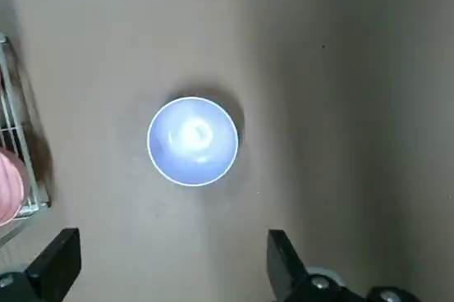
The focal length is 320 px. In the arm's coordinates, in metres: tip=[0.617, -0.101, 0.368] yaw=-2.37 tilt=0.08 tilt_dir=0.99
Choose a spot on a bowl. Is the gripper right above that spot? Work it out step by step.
Bowl: pixel (192, 133)
Going straight down, the gripper lands at: (208, 131)
Gap right in the image ≈ -0.025 m
Gap up in the image ≈ -0.003 m
Image right, in the arm's axes = (cos(yaw), sin(yaw)) = (cos(-2.37), sin(-2.37)) = (-0.717, -0.697)
Image up, in the arm's axes = (-sin(yaw), cos(yaw)) = (0.697, -0.717)
Move = gap right × image right + gap up × image up = -0.025 × (-0.717, -0.697) + (-0.003) × (0.697, -0.717) = (0.016, 0.020) m
Target = tip + move = (0.617, -0.101) + (0.016, 0.020) = (0.633, -0.081) m
Length of the move = √(0.016² + 0.020²) = 0.026 m
Lined up (within 0.02 m)? 0.026 ≥ 0.02, so no
